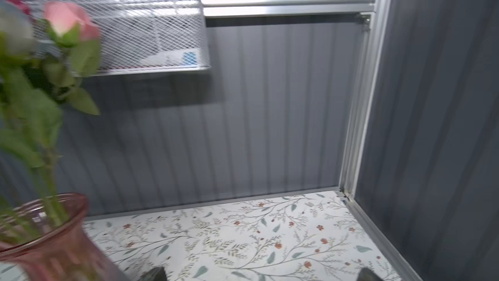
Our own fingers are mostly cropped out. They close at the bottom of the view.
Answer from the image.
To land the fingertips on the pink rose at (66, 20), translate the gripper 25.5cm left, 13.6cm up and 25.5cm forward.
